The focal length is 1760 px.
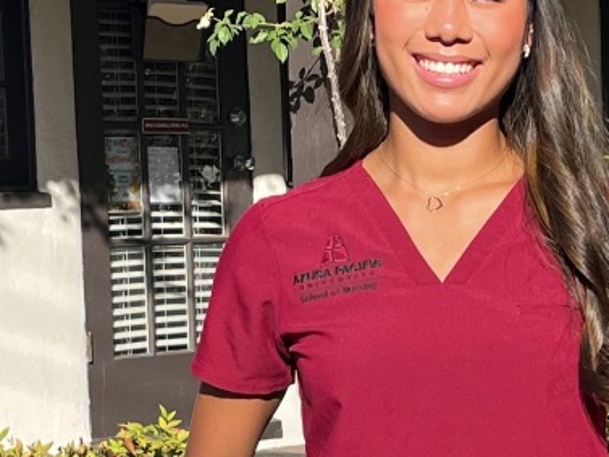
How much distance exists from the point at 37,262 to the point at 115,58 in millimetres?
951

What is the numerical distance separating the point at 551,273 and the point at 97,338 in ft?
18.5

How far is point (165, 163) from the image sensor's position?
7.72m

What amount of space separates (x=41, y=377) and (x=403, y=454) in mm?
5485

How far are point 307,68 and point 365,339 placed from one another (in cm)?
365

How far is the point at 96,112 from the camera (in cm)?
739

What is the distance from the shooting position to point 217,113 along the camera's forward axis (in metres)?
7.90

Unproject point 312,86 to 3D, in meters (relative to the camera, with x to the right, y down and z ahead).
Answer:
(0.03, -0.44, 5.46)

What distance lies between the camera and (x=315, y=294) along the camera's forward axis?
1.94 metres

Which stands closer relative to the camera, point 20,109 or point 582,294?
point 582,294

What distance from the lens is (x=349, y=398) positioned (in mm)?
1884

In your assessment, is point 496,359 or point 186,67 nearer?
point 496,359

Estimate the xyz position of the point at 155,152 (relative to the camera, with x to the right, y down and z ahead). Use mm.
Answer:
(-637, -327, 7669)

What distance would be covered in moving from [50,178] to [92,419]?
1022mm

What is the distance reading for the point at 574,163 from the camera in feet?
6.56

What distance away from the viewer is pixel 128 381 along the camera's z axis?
24.7 ft

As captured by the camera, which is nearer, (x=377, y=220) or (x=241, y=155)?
(x=377, y=220)

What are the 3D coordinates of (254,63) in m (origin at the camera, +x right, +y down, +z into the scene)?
(-0.22, -0.74, 7.95)

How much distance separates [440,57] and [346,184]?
188mm

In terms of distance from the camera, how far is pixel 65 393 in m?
7.28

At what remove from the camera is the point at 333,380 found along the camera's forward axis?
6.22 ft
